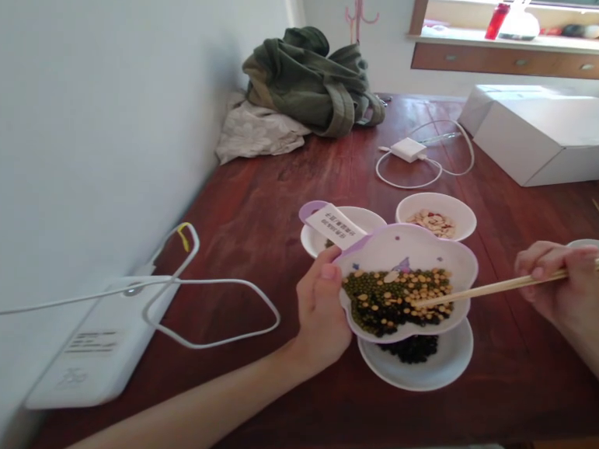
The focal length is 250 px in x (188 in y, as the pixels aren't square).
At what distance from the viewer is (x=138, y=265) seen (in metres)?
0.408

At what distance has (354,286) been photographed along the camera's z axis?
0.256 meters

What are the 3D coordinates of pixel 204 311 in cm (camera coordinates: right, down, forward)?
(-10.8, 14.0, 36.6)

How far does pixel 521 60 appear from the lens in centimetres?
111.9

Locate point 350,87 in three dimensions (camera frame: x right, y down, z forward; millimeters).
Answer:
(117, -447, 559)

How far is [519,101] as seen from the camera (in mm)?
387

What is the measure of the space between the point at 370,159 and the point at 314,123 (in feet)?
0.581

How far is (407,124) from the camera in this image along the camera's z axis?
0.582 meters

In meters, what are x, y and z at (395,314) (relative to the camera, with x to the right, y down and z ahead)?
(0.097, 0.122, 0.245)

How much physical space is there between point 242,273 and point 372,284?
194 millimetres

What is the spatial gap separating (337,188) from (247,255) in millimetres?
212

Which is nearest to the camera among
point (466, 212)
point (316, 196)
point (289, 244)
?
point (466, 212)

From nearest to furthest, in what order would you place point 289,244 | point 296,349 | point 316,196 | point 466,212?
point 296,349 < point 466,212 < point 289,244 < point 316,196

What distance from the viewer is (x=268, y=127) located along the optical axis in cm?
53.0

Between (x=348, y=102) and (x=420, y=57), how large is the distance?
1.400 meters

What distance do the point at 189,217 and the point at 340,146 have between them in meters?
0.350

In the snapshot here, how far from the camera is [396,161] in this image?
487 mm

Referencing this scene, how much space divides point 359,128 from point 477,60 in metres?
1.536

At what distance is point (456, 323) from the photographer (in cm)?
21.7

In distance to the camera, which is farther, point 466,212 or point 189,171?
point 189,171

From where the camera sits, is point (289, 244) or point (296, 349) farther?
point (289, 244)

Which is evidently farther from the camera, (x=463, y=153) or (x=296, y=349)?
(x=463, y=153)

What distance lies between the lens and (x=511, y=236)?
0.336 metres
